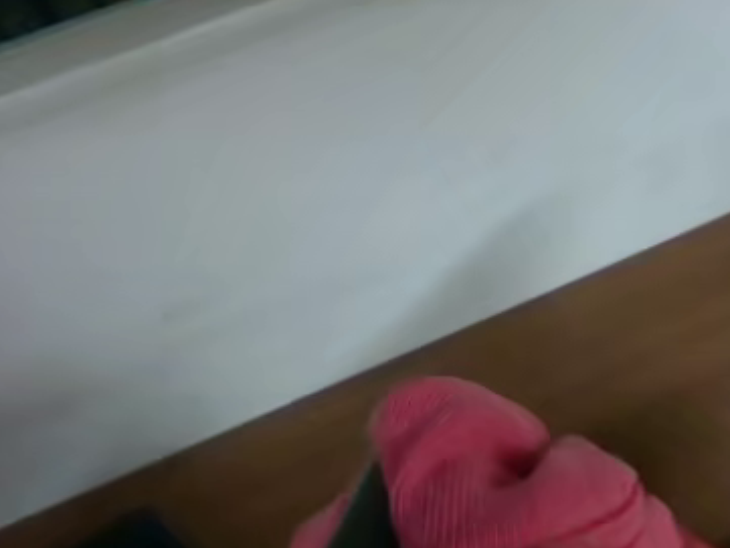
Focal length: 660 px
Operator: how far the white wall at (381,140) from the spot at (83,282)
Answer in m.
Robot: 0.238 m
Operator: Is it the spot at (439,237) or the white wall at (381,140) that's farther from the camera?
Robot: the spot at (439,237)
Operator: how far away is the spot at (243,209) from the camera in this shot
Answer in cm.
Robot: 48.9 cm
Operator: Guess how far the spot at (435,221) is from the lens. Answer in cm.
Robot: 55.4 cm
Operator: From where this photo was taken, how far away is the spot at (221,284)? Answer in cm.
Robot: 53.2 cm
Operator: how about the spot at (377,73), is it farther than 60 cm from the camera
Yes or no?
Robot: no
